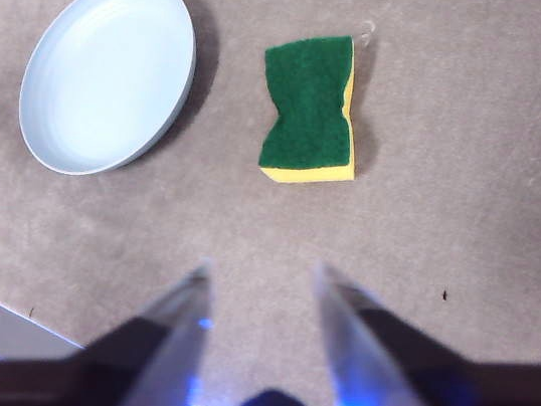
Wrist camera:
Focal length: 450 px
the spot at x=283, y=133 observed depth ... 33 cm.
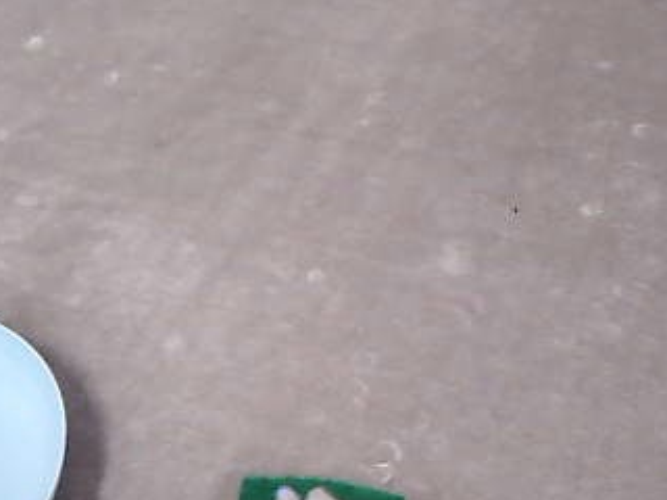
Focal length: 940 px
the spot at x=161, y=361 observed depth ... 46 cm.
